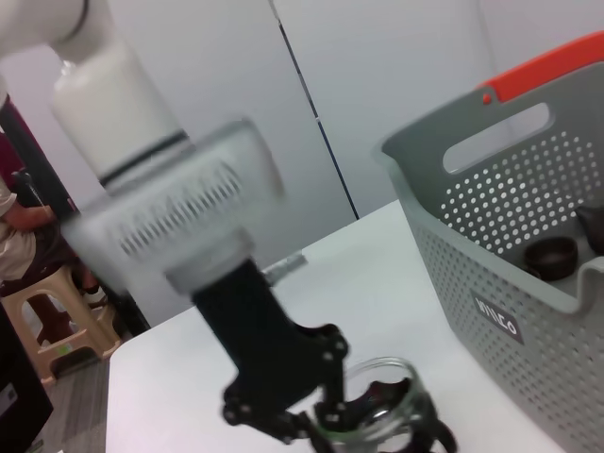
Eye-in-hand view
(1) I need to know: is point (23, 134) nearer the camera than the dark cup @ (552, 256) is? (yes/no)
Solution: No.
(2) I need to know: is point (96, 340) nearer the camera than point (555, 317) is? (yes/no)
Solution: No.
(3) I need to know: is point (22, 142) nearer the camera than point (107, 363) is? (yes/no)
Solution: Yes.
